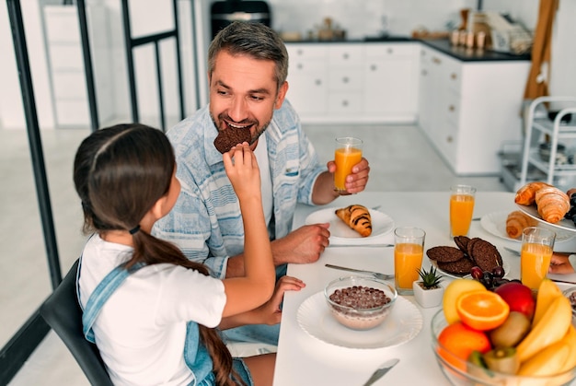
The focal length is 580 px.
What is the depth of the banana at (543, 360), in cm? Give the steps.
Endpoints: (517, 374), (570, 352)
Physical size: about 8.1 cm
Apparent size = sqrt((570 - 517)^2 + (374 - 352)^2) = 57 px
Distance from the camera = focal length * physical size / apparent size = 580 * 8.1 / 57 = 82.4 cm
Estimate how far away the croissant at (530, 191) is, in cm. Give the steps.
Endpoints: (517, 204), (543, 182)
Physical size: about 8.5 cm
Apparent size = sqrt((543 - 517)^2 + (204 - 182)^2) = 34 px
Distance from the camera = focal length * physical size / apparent size = 580 * 8.5 / 34 = 145.0 cm
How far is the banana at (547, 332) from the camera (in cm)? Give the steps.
Endpoints: (568, 300), (520, 362)
Physical size: about 11.3 cm
Apparent size = sqrt((568 - 520)^2 + (362 - 300)^2) = 78 px
Distance from the camera = focal length * physical size / apparent size = 580 * 11.3 / 78 = 84.0 cm
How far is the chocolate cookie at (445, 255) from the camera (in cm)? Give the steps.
Endpoints: (426, 254), (464, 254)
Physical size: about 8.7 cm
Apparent size = 464 - 426 = 38 px
Distance from the camera = focal length * physical size / apparent size = 580 * 8.7 / 38 = 132.8 cm
